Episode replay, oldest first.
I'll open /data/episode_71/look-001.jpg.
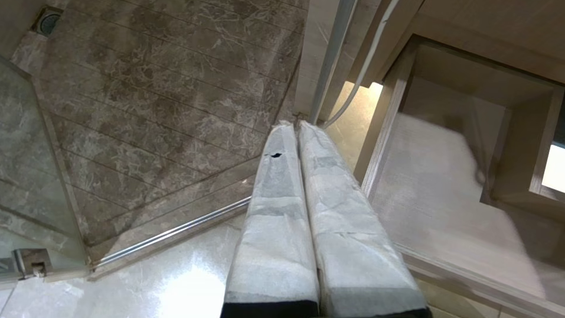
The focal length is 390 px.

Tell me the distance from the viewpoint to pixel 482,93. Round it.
roughly 31 inches
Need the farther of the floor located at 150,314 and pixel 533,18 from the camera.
the floor located at 150,314
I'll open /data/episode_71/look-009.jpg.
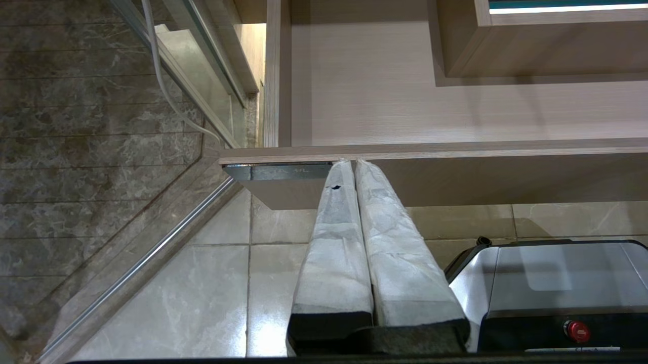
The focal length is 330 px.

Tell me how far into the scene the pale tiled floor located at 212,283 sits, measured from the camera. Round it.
roughly 27 inches
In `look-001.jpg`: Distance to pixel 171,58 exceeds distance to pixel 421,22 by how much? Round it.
roughly 17 inches
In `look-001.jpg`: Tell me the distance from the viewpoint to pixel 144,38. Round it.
roughly 41 inches
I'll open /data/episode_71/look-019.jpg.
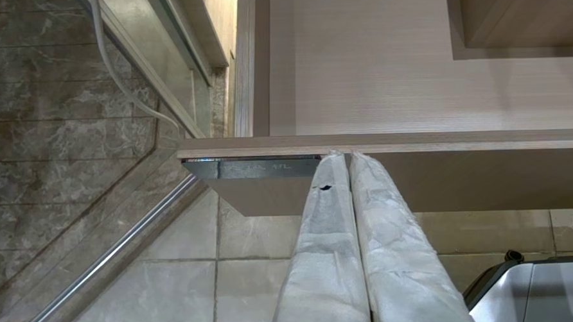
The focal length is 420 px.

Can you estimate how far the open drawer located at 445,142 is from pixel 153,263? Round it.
roughly 22 inches
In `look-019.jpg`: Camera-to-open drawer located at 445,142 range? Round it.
roughly 11 inches
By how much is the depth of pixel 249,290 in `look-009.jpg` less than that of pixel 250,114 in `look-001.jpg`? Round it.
14 inches
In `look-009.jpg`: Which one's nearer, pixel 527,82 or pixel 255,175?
pixel 255,175
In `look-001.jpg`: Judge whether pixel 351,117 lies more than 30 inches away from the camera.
yes
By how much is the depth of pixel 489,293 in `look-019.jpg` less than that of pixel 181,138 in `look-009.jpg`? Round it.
12 inches
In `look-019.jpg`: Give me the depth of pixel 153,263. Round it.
roughly 27 inches
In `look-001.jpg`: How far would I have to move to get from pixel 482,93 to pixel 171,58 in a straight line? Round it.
roughly 30 inches
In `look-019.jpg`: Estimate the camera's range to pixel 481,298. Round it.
roughly 17 inches
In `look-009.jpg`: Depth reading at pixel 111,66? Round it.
roughly 31 inches
